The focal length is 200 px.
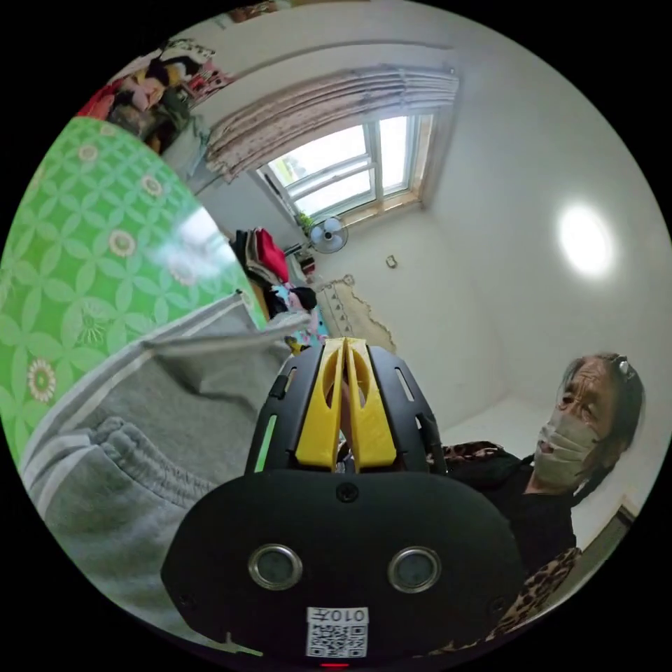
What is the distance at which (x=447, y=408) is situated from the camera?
10.641 feet

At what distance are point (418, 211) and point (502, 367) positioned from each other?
11.384 feet

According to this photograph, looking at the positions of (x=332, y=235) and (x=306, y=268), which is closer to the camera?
(x=332, y=235)

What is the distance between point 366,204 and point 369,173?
0.631 metres

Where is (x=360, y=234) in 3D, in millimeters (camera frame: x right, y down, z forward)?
(414, -2125, 3419)

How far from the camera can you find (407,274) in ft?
10.811

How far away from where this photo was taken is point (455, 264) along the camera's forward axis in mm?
3101

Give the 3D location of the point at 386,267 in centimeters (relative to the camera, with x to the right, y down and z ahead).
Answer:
(85.1, -141.4, 336.0)

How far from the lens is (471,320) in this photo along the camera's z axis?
3083 mm

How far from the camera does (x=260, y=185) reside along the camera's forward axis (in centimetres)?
177.8

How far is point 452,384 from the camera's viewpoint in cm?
321.0

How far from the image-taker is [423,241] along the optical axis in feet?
10.538

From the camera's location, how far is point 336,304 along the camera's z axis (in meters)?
3.404

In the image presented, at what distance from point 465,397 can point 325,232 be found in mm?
3725

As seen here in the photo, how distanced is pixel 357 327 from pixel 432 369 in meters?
1.539

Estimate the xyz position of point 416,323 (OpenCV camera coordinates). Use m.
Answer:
(1.350, -0.380, 3.286)

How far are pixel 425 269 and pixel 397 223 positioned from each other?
106.6 centimetres

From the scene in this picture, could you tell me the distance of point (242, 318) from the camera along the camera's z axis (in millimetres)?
654

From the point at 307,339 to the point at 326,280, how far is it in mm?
1691
